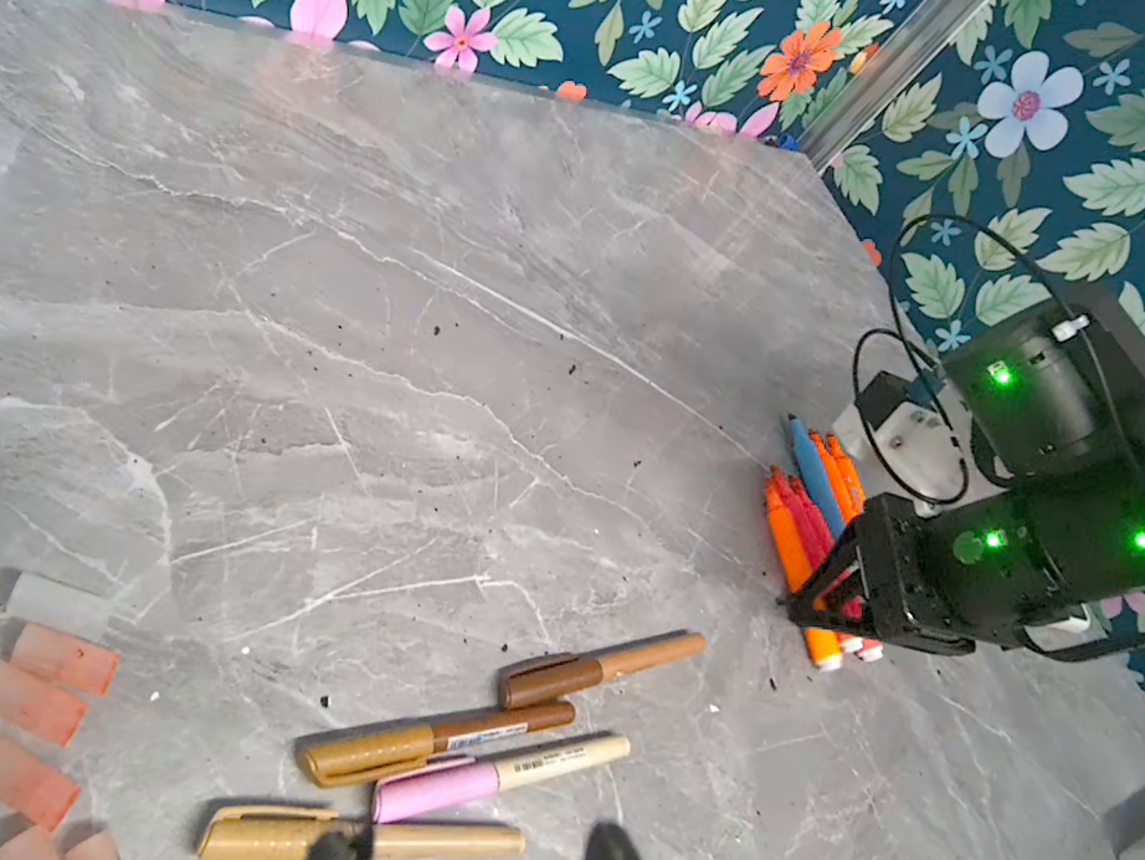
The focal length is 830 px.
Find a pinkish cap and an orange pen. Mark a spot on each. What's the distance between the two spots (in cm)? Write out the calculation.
Pinkish cap: pixel (462, 781), depth ≈ 35.8 cm
Orange pen: pixel (776, 511), depth ≈ 54.7 cm
Difference in the image plane ≈ 22.0 cm
Depth difference = 54.7 - 35.8 = 18.9 cm
Total distance = √(difference in the image plane² + depth difference²) = √(22.0² + 18.9²) = 29.0 cm
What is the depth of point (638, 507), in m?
0.508
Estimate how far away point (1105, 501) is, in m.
0.363
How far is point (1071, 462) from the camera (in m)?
0.368
